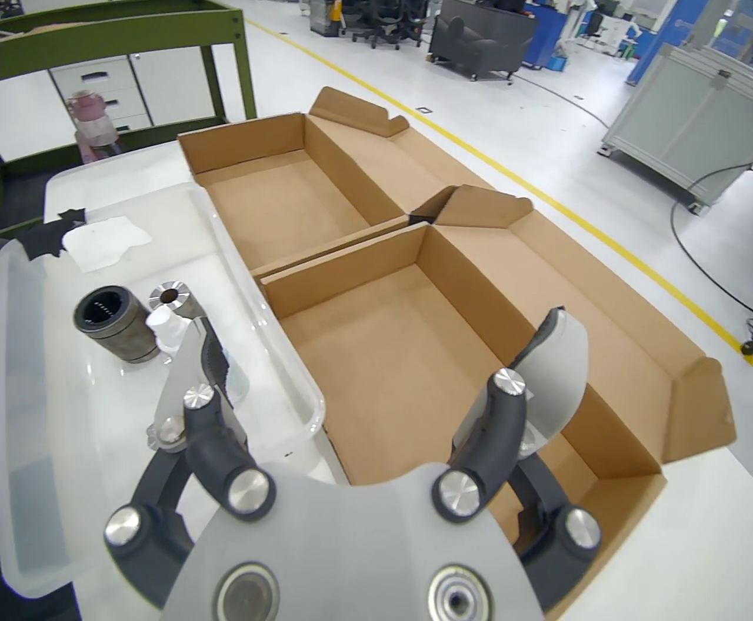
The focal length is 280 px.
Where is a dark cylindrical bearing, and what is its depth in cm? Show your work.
Pixel: (115, 323)
Endpoints: (84, 296), (158, 348)
Size in pixels = sqrt((158 - 84)^2 + (348 - 296)^2) = 90 px
Actual size: about 8.1 cm
Distance = focal length * actual size / size in pixels = 280 * 8.1 / 90 = 25.2 cm
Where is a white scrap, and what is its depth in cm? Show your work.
Pixel: (106, 241)
Endpoints: (70, 256), (140, 228)
Size in pixels = sqrt((140 - 70)^2 + (256 - 228)^2) = 75 px
Actual size: about 7.6 cm
Distance = focal length * actual size / size in pixels = 280 * 7.6 / 75 = 28.4 cm
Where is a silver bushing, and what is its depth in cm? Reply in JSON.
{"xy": [170, 295], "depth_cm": 28.9}
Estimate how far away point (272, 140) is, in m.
0.496
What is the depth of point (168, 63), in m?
1.448
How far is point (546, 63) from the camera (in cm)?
355.5
